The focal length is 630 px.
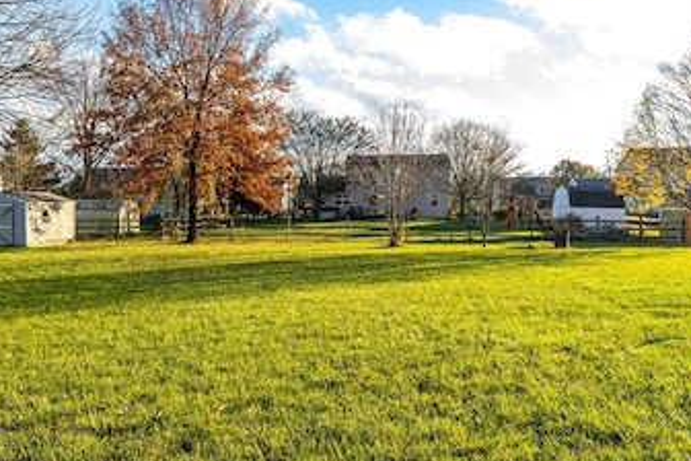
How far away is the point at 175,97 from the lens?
25606mm

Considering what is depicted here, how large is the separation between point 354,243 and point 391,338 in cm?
1889

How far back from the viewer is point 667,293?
10703 millimetres

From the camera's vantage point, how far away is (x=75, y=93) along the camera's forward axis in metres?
8.97

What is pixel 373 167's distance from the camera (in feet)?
103

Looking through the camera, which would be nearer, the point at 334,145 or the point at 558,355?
the point at 558,355

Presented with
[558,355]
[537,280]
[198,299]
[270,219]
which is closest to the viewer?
[558,355]

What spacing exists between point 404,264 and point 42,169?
29.5m

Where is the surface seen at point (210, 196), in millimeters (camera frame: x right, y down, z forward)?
(-6303, -1580, 28802)

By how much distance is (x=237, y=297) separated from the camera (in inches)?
403

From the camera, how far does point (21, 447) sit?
12.5ft

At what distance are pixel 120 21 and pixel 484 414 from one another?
25372 mm

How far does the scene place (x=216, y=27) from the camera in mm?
26092

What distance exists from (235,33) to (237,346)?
2239 cm

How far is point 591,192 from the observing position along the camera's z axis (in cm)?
4998

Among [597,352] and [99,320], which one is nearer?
[597,352]

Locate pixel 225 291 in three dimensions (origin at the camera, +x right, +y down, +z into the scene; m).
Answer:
(-2.14, 1.06, 10.99)

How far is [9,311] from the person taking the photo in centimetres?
877

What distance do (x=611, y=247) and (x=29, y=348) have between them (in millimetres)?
22276

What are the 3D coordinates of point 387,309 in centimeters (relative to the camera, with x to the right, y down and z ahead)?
(56, 110, 898)

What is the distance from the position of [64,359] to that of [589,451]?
4696mm

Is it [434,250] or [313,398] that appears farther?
[434,250]

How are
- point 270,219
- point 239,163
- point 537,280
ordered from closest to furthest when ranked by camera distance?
point 537,280
point 239,163
point 270,219
